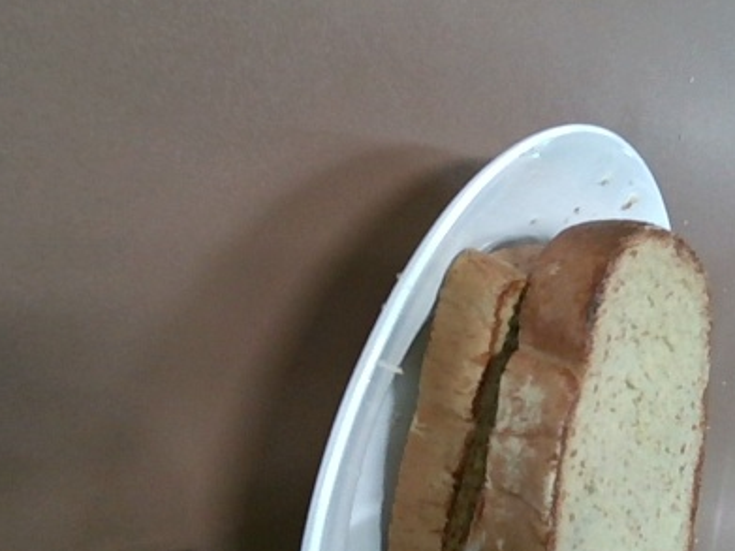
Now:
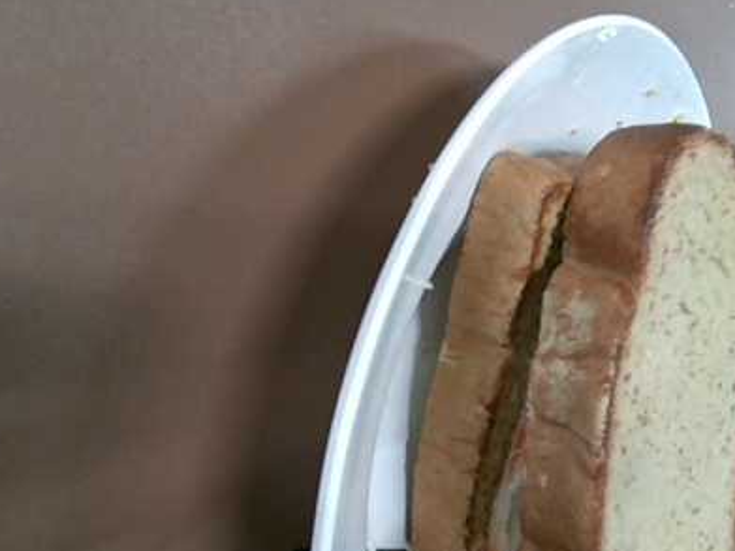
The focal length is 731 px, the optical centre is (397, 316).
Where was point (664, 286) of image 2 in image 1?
[608, 370]
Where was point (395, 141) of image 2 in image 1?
[372, 235]
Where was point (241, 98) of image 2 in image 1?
[235, 212]
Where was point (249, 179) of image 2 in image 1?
[241, 280]
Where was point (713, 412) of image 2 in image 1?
[661, 474]
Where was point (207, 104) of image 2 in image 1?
[206, 219]
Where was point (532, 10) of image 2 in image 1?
[499, 106]
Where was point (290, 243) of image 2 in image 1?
[277, 332]
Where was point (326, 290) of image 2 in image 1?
[309, 370]
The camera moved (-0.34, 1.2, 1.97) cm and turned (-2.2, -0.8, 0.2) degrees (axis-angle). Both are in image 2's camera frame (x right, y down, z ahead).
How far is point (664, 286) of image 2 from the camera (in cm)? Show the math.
In image 1: (608, 370)
Lens distortion: small
Corrected for the turn = (608, 370) rotated by (2.2, 0.8, -0.2) degrees = (619, 341)
Shift in y = 341 - 286 = 55 px
Pixels from centre = 341 - 316 = 25 px
Depth = (focal length * move down - pixels from centre * move ahead) / shift = (731 * 1.2 - 25 * 1.97) / 55 = (877.2 - 49.25) / 55 = 827.95 / 55 = 15.1 cm
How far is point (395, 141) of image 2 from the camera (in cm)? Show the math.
In image 1: (372, 235)
Lens distortion: small
Corrected for the turn = (372, 235) rotated by (2.2, 0.8, -0.2) degrees = (382, 207)
Shift in y = 207 - 141 = 66 px
Pixels from centre = 207 - 316 = -109 px
Depth = (focal length * move down - pixels from centre * move ahead) / shift = (731 * 1.2 - (-109) * 1.97) / 66 = (877.2 - (-214.73)) / 66 = 1091.93 / 66 = 16.5 cm
